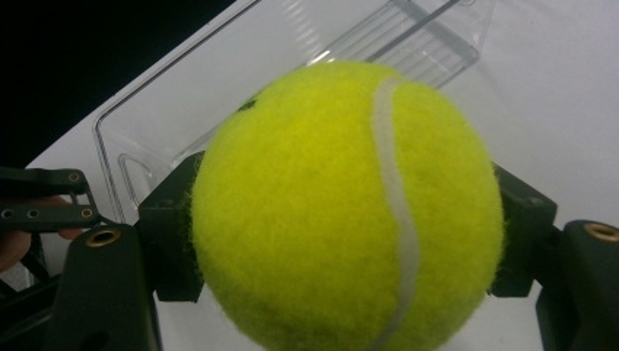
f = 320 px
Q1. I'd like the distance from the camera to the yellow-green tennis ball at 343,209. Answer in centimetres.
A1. 5.4 cm

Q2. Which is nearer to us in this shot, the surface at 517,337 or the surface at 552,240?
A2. the surface at 552,240

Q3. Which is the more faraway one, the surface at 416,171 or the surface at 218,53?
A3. the surface at 218,53

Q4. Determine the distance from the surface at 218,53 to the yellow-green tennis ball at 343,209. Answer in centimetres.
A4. 21.6 cm

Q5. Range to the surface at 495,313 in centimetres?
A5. 17.2 cm

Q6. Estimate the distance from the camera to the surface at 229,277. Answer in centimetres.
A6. 5.9 cm

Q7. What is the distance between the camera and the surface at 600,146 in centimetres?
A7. 18.6 cm

